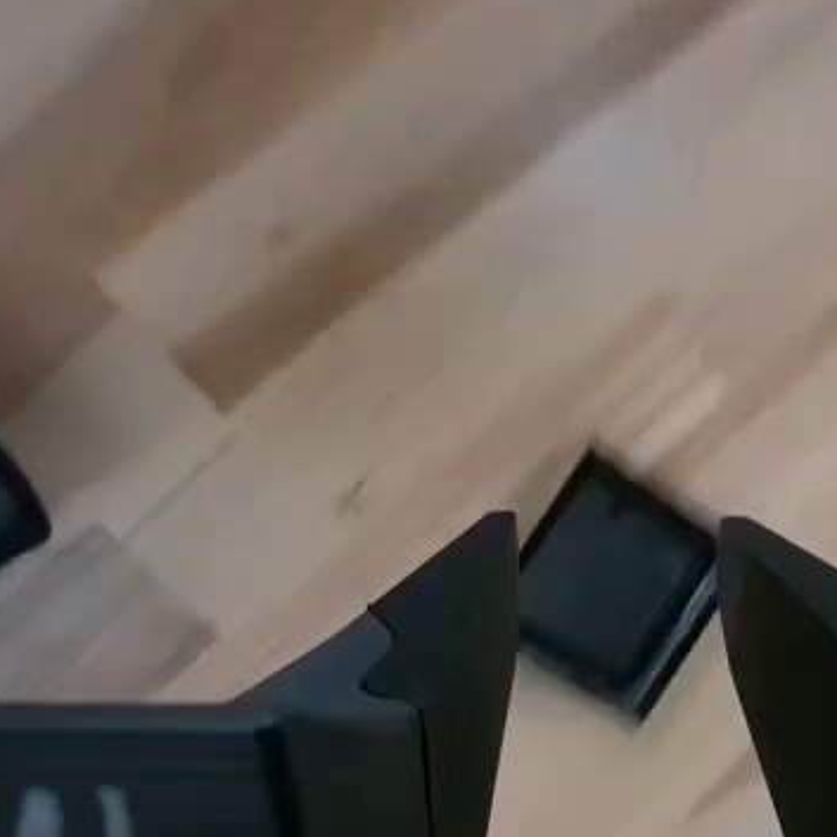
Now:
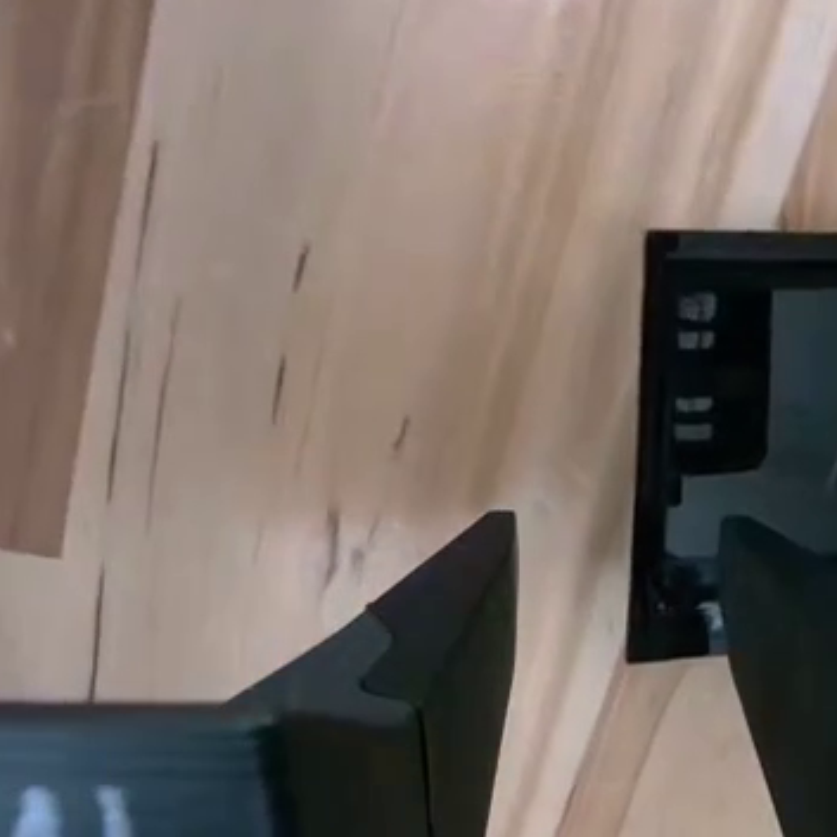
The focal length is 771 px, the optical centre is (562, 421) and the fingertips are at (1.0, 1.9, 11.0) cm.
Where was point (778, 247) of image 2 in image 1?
[642, 490]
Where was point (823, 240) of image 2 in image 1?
[658, 502]
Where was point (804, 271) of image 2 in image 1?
[647, 499]
